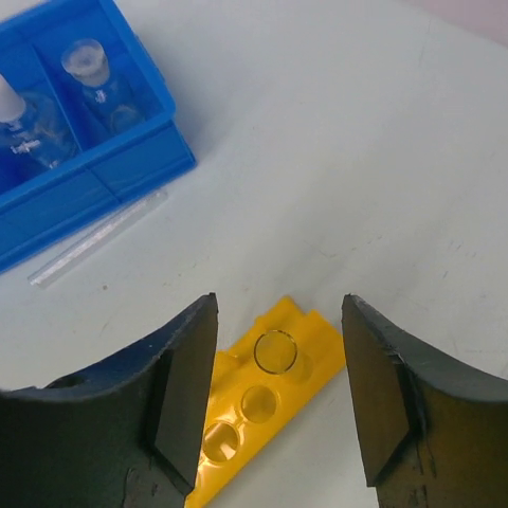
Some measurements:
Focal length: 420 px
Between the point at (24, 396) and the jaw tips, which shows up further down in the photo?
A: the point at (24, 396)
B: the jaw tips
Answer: A
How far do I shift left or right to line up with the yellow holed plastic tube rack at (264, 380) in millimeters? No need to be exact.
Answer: Left by 10mm
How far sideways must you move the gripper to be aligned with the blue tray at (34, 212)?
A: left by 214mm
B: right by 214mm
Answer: A
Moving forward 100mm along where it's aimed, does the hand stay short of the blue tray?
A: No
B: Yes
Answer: B
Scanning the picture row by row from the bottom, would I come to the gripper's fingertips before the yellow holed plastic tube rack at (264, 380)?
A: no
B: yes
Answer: A
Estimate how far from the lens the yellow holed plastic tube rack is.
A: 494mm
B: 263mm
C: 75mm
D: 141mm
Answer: B
